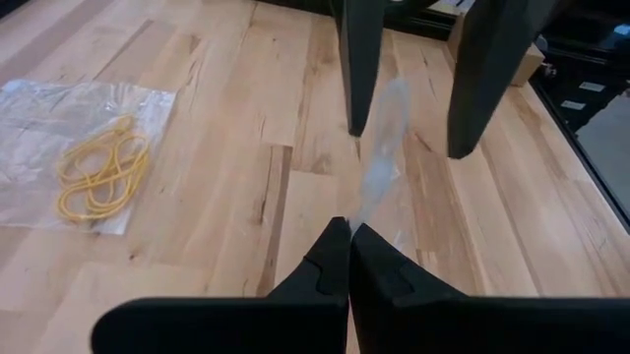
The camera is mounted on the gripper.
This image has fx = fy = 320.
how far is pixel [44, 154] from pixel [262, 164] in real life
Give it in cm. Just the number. 18.1
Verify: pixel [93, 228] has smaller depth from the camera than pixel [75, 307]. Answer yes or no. No.
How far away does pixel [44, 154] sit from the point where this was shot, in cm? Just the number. 26.5
